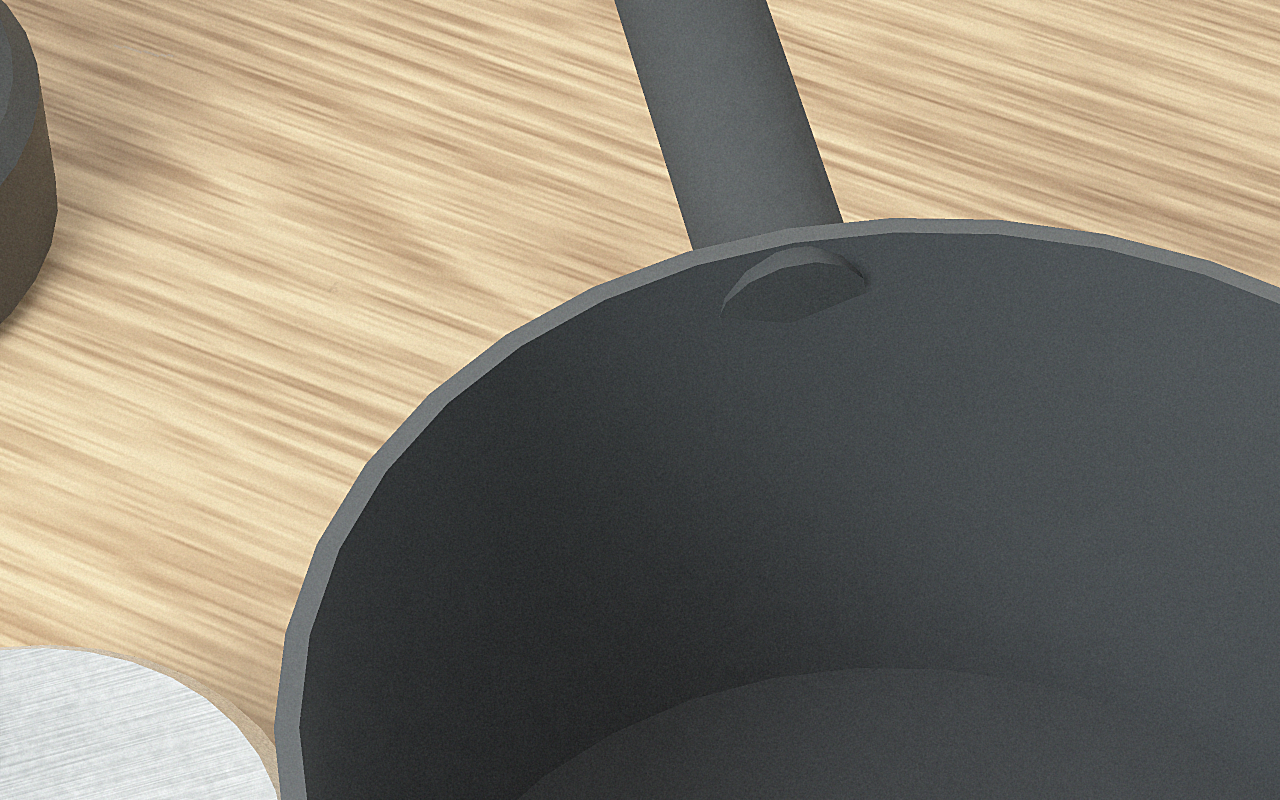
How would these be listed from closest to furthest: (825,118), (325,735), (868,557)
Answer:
(325,735), (868,557), (825,118)

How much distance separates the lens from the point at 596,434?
0.444 m

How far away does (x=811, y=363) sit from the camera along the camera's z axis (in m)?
0.453

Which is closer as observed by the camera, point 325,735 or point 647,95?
point 325,735

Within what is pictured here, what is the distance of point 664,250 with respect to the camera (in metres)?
0.575

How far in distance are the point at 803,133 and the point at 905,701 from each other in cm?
9.8

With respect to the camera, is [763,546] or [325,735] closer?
[325,735]

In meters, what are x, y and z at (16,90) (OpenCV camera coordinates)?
(-0.109, -0.054, 0.551)

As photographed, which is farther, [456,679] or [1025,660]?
[1025,660]

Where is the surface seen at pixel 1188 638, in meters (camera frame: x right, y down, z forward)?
(0.083, 0.036, 0.478)

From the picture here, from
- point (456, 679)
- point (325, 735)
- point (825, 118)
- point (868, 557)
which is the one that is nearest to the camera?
point (325, 735)

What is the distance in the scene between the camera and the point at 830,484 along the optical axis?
1.546 ft

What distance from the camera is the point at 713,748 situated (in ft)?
1.607

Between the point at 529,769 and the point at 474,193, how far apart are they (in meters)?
0.141

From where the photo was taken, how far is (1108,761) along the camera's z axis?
48.9 centimetres

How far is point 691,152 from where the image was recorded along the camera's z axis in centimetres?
45.1

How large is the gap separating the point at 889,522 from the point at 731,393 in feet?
0.133

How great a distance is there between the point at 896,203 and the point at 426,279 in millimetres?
88

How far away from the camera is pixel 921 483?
0.472 meters

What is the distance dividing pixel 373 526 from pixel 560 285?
167 millimetres

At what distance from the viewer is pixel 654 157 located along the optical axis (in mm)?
593

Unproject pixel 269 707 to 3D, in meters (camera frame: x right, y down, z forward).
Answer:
(-0.058, 0.048, 0.500)

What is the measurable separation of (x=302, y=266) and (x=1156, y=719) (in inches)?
6.98
